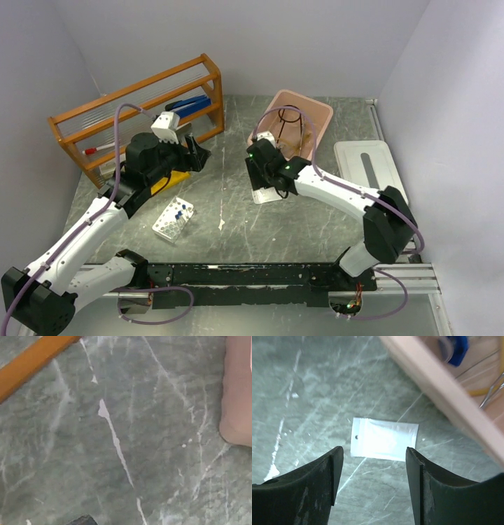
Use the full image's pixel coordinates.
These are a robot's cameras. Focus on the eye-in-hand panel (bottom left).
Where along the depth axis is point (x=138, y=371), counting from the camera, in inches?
approximately 18.3 inches
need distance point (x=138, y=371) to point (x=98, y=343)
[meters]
approximately 0.052 meters
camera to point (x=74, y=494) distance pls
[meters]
approximately 0.391 meters
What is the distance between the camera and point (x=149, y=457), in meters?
approximately 0.421 meters
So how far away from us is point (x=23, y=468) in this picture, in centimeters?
approximately 39.4 centimeters
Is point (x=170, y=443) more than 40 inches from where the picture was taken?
no
